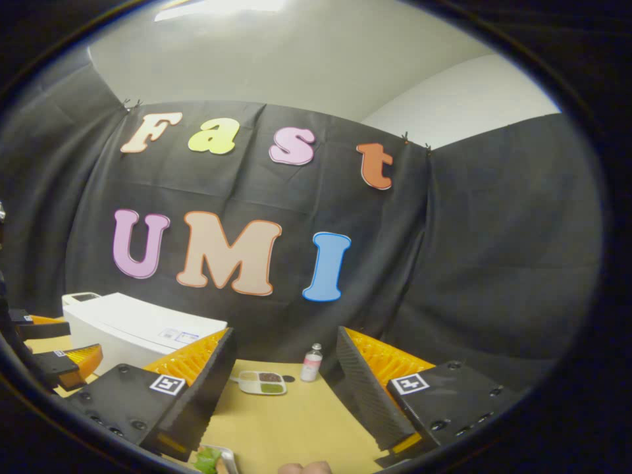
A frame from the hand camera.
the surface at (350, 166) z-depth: 89.5 cm
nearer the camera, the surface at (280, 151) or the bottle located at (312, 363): the bottle located at (312, 363)
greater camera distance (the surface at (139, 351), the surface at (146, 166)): the surface at (146, 166)
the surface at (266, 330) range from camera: 71.8 cm
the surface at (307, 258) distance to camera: 79.5 cm
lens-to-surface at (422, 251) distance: 87.0 cm
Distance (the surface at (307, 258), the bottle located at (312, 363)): 44.4 cm
